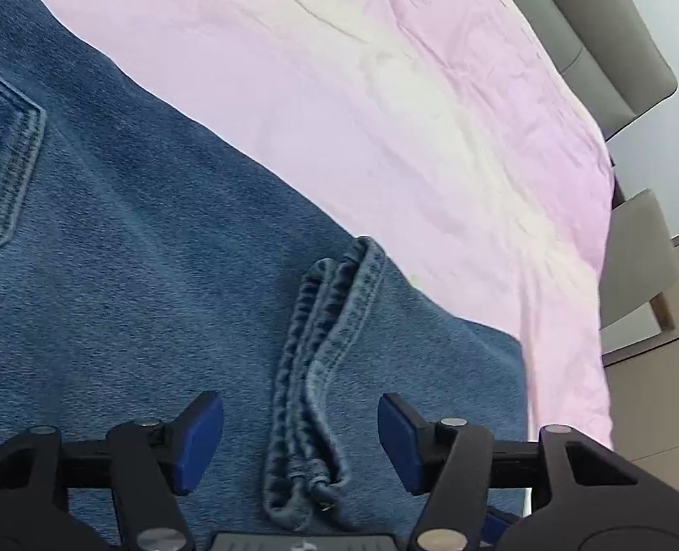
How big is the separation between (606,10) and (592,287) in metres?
0.770

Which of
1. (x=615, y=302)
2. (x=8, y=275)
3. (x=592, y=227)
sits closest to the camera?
(x=8, y=275)

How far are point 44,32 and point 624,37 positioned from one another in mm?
1376

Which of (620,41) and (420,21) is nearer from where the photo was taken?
(420,21)

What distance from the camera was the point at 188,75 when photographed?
0.299 meters

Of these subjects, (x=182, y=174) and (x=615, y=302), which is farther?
(x=615, y=302)

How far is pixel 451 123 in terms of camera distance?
620mm

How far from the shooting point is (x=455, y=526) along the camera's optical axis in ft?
0.211

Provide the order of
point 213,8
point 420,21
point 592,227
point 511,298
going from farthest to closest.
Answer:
point 592,227 > point 420,21 > point 511,298 > point 213,8

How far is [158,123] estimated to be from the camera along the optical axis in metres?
0.257

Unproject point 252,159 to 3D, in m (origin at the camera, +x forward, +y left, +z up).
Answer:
(0.312, 0.058, 0.079)

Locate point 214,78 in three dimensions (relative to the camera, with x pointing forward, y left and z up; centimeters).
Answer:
(31.6, 8.8, 14.4)

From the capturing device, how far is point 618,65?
1.087 m

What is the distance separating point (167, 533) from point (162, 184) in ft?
0.716

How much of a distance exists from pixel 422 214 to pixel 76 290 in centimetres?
34.7

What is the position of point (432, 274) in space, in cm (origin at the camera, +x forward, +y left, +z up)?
(43.8, -8.7, 0.1)

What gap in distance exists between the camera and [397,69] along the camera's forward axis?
566 mm

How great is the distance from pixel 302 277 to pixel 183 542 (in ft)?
0.777

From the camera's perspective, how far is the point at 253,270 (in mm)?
270

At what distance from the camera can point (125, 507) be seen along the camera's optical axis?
0.065 metres

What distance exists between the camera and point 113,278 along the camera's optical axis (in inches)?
8.06

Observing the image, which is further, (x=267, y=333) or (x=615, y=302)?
(x=615, y=302)

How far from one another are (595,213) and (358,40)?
0.728m
